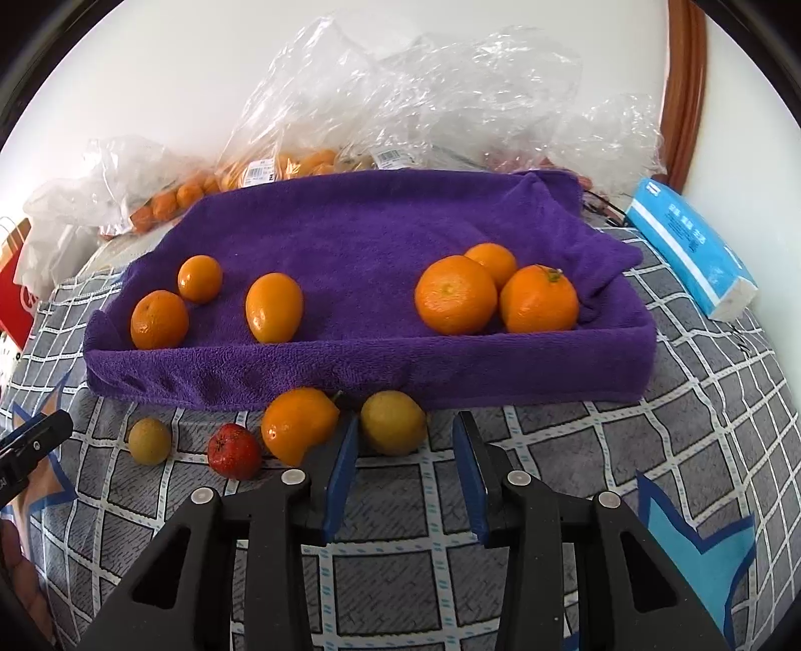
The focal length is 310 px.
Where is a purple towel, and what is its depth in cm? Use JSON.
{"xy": [357, 240], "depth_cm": 22.4}
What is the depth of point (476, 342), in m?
0.116
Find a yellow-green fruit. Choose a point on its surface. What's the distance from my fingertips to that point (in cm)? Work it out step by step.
Where the fingertips would meet: at (408, 426), depth ≈ 12.9 cm
Yellow-green fruit: at (393, 421), depth ≈ 11.0 cm
Ahead = object depth − fingertip depth = 11.0 − 12.9 = -1.9 cm
Right of the fingertips ≈ -0.6 cm
Down from the fingertips ≈ -0.7 cm
Straight-line distance = √(ahead² + right² + down²) = √((-1.9)² + (-0.6)² + (-0.7)²) = 2.1 cm
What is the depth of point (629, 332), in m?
0.118
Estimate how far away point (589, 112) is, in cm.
29.9
